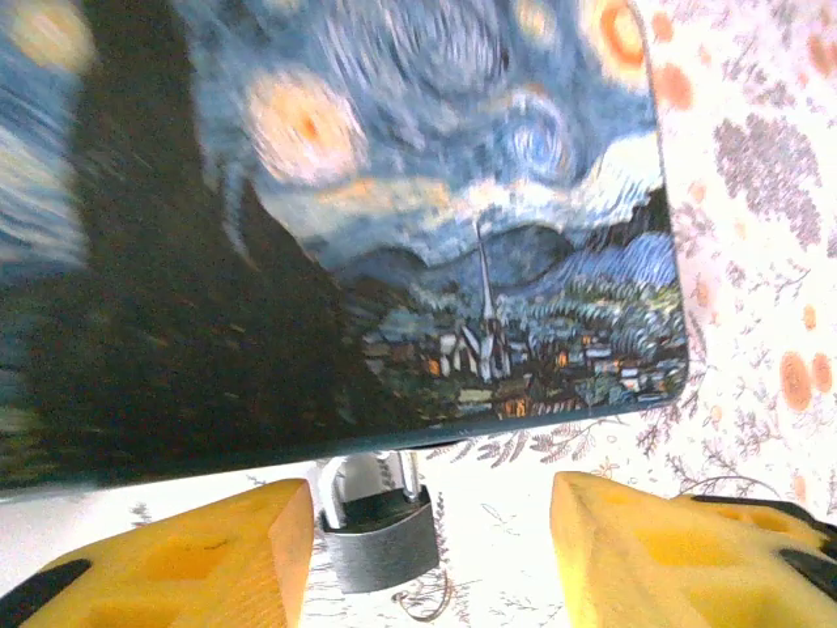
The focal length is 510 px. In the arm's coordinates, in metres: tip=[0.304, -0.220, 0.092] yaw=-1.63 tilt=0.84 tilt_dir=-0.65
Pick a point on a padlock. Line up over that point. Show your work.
Padlock: pixel (379, 535)
Spot straight below the gripper: (418, 498)
Error right in the image ≈ 0.015 m (as if seen from straight overhead; perspective puts the point's pixel left of the landing spot)
Error up in the image ≈ -0.016 m
Image right, in the arm's axes = (cos(yaw), sin(yaw)) = (cos(-1.63), sin(-1.63)) = (-0.059, -0.998)
Image up, in the arm's axes = (-sin(yaw), cos(yaw)) = (0.998, -0.059)
Move = error right × image right + error up × image up = 0.015 × (-0.059, -0.998) + (-0.016) × (0.998, -0.059) = (-0.017, -0.014) m
Target = tip + move = (0.304, -0.220) + (-0.017, -0.014) = (0.287, -0.234) m
Distance to move = √((-0.017)² + (-0.014)²) = 0.022 m
Lined up before moving (within 0.02 m)? 0.022 ≥ 0.02, so no
